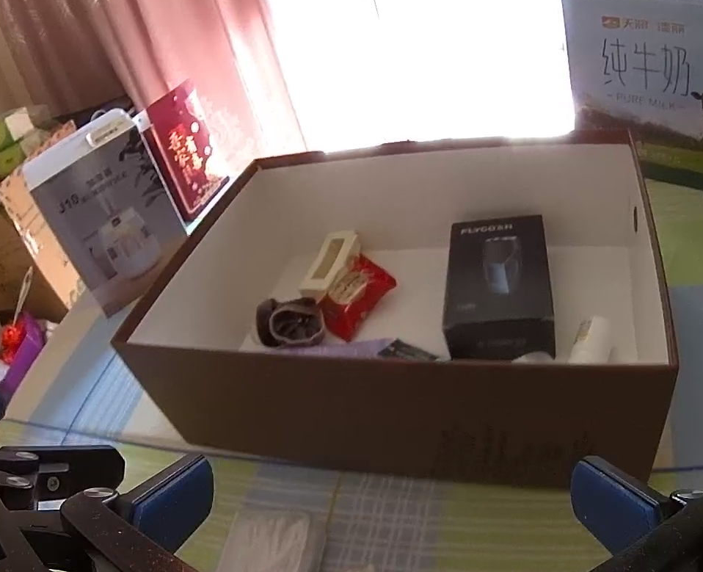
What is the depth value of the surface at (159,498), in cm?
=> Maybe 9.8 cm.
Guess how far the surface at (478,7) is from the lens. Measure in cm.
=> The depth is 148.7 cm.
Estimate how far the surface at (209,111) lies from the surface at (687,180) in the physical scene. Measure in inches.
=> That's roughly 56.7 in.
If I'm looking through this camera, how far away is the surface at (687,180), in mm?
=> 489 mm.
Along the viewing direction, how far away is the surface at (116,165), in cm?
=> Roughly 53.3 cm.
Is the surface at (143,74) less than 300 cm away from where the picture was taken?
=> yes
